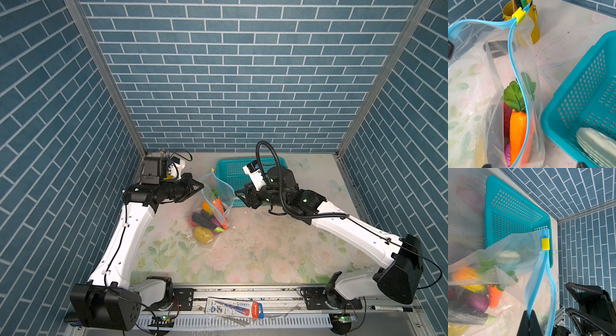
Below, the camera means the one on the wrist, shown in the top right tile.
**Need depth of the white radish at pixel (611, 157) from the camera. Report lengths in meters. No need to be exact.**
0.28 m

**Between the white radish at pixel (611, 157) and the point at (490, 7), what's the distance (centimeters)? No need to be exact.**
64 cm

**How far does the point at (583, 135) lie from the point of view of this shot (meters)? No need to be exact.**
0.31 m

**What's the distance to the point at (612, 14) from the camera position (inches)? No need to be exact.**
22 in

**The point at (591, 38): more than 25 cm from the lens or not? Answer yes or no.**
Yes

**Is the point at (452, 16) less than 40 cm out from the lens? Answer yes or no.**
No

